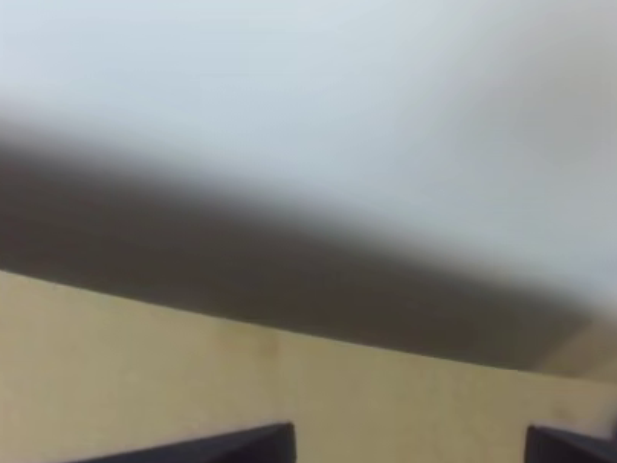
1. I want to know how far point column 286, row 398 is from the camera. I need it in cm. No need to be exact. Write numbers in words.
thirty-two centimetres
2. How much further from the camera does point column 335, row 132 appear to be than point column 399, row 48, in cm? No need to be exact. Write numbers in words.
eight centimetres
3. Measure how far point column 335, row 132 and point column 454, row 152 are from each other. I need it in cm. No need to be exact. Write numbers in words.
eleven centimetres
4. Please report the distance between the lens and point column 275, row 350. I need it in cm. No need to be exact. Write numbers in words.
thirty-three centimetres
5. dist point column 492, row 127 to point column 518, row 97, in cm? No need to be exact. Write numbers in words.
four centimetres
